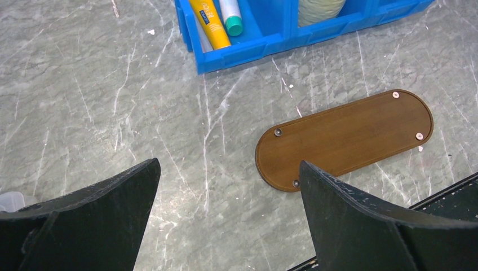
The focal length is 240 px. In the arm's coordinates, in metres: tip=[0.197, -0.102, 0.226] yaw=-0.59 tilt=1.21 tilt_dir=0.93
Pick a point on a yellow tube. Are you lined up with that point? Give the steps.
Yellow tube: pixel (215, 32)
Spot straight below the gripper: (216, 196)
Gap right in the picture: about -0.012 m
Gap up in the picture: about 0.259 m
Picture right, in the arm's axes = (cos(yaw), sin(yaw)) = (cos(-0.59), sin(-0.59)) = (0.831, -0.556)
Picture up, in the arm's axes = (-sin(yaw), cos(yaw)) = (0.556, 0.831)
Move = gap right * picture right + gap up * picture up = -0.012 * (0.831, -0.556) + 0.259 * (0.556, 0.831) = (0.134, 0.222) m
New position = tip + move = (0.197, -0.102) + (0.134, 0.222) = (0.331, 0.120) m
Distance to move = sqrt(0.134^2 + 0.222^2) = 0.259 m
Lined up (within 0.02 m)? 0.259 >= 0.02, so no
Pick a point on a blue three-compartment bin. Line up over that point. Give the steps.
Blue three-compartment bin: pixel (273, 35)
Spot straight below the gripper: (216, 196)
Gap right in the picture: about 0.077 m
Gap up in the picture: about 0.238 m
Picture right, in the arm's axes = (cos(yaw), sin(yaw)) = (cos(-0.59), sin(-0.59)) = (0.831, -0.556)
Picture up, in the arm's axes = (-sin(yaw), cos(yaw)) = (0.556, 0.831)
Move = gap right * picture right + gap up * picture up = 0.077 * (0.831, -0.556) + 0.238 * (0.556, 0.831) = (0.196, 0.155) m
New position = tip + move = (0.197, -0.102) + (0.196, 0.155) = (0.393, 0.053) m
Distance to move = sqrt(0.196^2 + 0.155^2) = 0.250 m
Lined up before the move (within 0.02 m)? 0.250 >= 0.02, so no
